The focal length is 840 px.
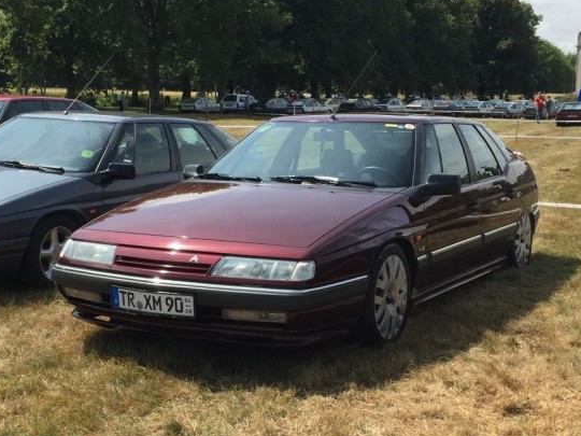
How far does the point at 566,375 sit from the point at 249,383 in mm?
1798

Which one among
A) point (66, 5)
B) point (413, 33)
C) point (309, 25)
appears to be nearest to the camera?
point (66, 5)

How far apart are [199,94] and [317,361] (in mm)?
68625

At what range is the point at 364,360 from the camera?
4.92m

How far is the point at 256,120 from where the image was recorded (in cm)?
4552

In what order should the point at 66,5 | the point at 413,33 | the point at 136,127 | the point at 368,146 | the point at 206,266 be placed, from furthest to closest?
the point at 413,33 → the point at 66,5 → the point at 136,127 → the point at 368,146 → the point at 206,266

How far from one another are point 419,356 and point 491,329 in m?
0.87

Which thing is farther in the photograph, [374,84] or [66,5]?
[374,84]

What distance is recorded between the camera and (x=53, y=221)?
6606mm

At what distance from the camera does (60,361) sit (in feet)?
15.9

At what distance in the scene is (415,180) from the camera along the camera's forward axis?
5691 millimetres

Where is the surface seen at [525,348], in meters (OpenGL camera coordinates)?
(1.47, -0.82, -5.26)

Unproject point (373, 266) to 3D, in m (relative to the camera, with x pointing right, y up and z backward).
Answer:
(0.49, -0.29, -4.95)

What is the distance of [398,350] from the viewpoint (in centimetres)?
512

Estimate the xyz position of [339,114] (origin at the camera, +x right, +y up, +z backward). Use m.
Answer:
(0.38, 0.79, -6.53)

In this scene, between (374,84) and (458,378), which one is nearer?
(458,378)

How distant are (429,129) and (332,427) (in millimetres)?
2910

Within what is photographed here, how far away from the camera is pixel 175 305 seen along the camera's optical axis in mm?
4566

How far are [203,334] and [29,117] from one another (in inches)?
162

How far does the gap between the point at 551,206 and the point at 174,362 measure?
8728mm

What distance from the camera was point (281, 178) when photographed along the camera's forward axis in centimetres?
583

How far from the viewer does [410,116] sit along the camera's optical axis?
20.8ft

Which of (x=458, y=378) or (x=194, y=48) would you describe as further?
(x=194, y=48)
